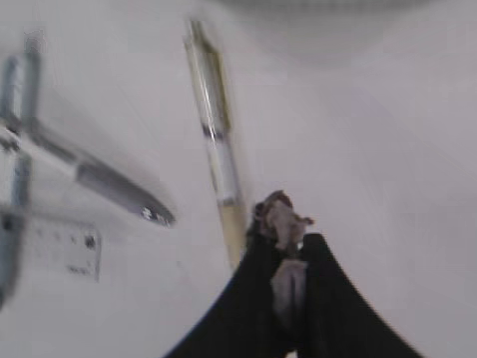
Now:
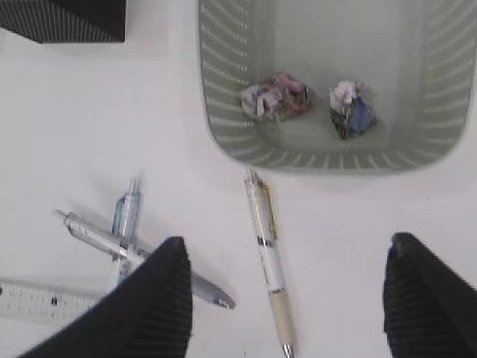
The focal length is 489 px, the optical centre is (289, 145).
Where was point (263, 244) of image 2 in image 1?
[211, 135]
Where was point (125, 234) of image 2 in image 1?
[20, 115]
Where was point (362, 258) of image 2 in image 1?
[347, 160]
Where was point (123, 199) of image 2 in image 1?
[13, 64]
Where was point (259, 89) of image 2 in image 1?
out of view
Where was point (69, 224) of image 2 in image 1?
out of view
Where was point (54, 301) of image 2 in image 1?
out of view
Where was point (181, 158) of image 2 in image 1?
[98, 12]
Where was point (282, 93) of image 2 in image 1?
out of view
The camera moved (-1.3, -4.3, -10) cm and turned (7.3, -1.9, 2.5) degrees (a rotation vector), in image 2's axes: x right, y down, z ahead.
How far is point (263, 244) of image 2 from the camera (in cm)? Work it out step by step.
In image 1: (211, 135)
Lens distortion: small
Without the rotation = (211, 135) rotated by (-7.3, 1.9, -2.5) degrees = (228, 200)
Disparity in y = 200 − 244 = -44 px
Pixels from centre = 200 − 145 = 55 px
Depth = (focal length × move down − pixels from centre × move ahead) ÷ disparity = (489 × (-4.3) − 55 × (-10)) ÷ (-44) = (-2102.7 − (-550)) ÷ (-44) = -1552.7 ÷ (-44) = 35.3 cm
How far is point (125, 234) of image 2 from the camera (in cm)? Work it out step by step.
In image 1: (20, 115)
Lens distortion: small
Without the rotation = (20, 115) rotated by (-7.3, 1.9, -2.5) degrees = (41, 189)
Disparity in x = 41 − 125 = -84 px
Pixels from centre = 41 − 289 = -248 px
Depth = (focal length × move right − pixels from centre × move ahead) ÷ disparity = (489 × (-1.3) − (-248) × (-10)) ÷ (-84) = (-635.7 − 2480) ÷ (-84) = -3115.7 ÷ (-84) = 37.1 cm
